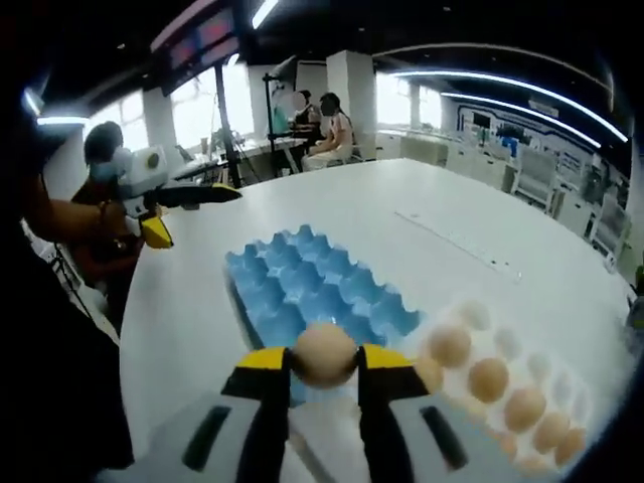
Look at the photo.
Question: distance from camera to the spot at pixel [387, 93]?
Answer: 422.2 centimeters

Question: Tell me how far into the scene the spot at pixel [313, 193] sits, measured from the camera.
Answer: 55.6 centimeters

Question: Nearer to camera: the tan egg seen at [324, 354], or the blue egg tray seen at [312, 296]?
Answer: the tan egg

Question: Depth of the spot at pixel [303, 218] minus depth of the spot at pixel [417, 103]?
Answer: -428.8 centimeters

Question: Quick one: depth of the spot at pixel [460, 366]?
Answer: 12.9 centimeters

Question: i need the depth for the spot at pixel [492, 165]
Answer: 161.2 centimeters

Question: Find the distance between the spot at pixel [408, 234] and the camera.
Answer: 36.4 centimeters

